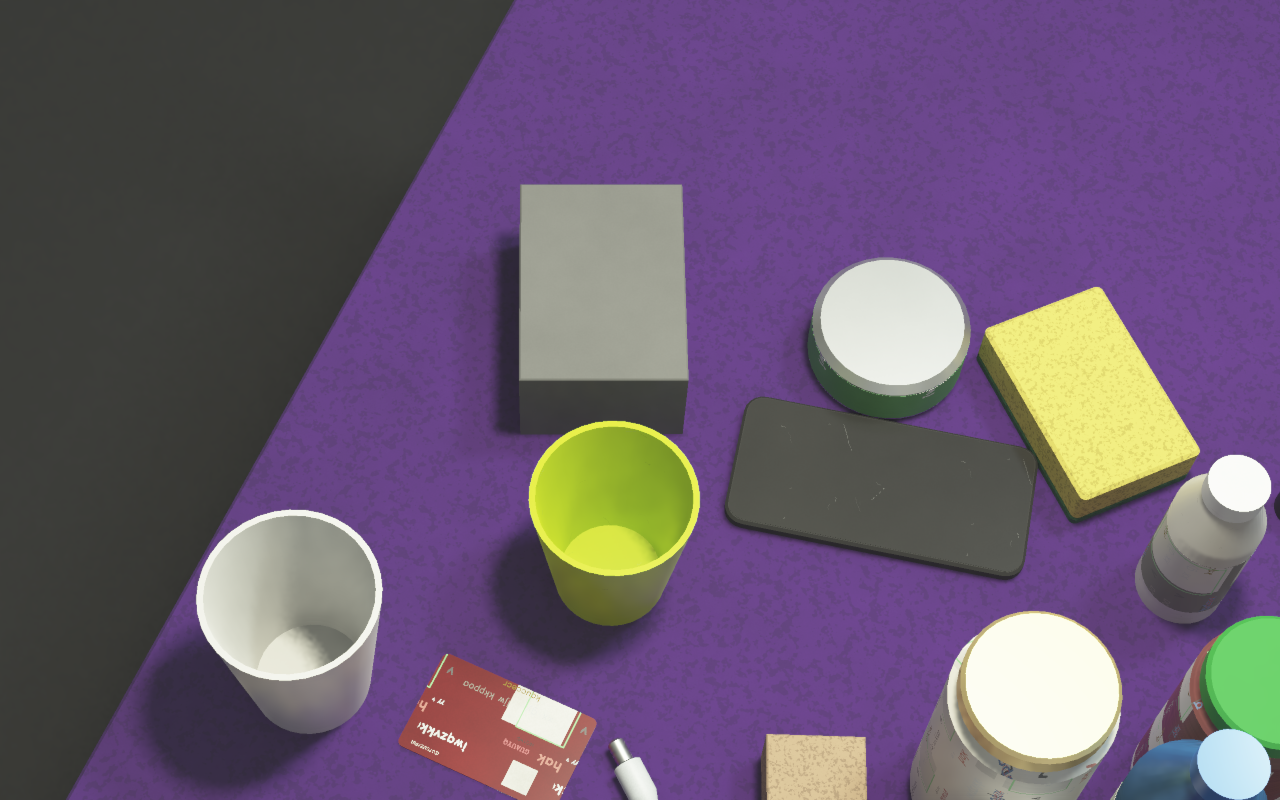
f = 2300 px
> Distance of the card @ (x=497, y=731) from the lens? Roughly is fine.
Approximately 1.2 m.
> Now determine: the bottle @ (x=1204, y=540) or the spot at (x=9, y=160), which is farther from the camera?
The spot at (x=9, y=160).
> How far does the camera sit from the can @ (x=888, y=337)? Roughly is fine.
Approximately 1.2 m.
> From this vantage point, how far off is the jar @ (x=1021, y=714)? Roughly is fine.
Approximately 1.0 m.
> Given 5 m, is the spot at (x=370, y=82) nearer the camera than that?
Yes.
> From the camera's point of view, is the spot at (x=500, y=11) or the spot at (x=550, y=198) farther away?
The spot at (x=500, y=11).
